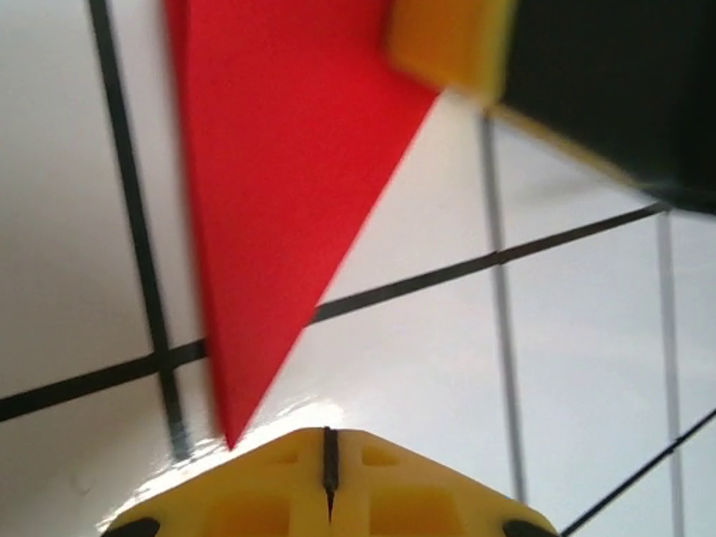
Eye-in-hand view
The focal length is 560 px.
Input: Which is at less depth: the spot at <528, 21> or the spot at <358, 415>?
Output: the spot at <528, 21>
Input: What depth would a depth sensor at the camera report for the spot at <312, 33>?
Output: approximately 12.1 centimetres
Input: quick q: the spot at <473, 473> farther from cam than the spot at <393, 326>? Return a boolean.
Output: true
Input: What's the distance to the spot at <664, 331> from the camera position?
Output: approximately 23.0 centimetres
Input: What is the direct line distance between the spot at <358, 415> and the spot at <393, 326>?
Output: approximately 2.3 centimetres
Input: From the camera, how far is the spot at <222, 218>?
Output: approximately 11.1 centimetres
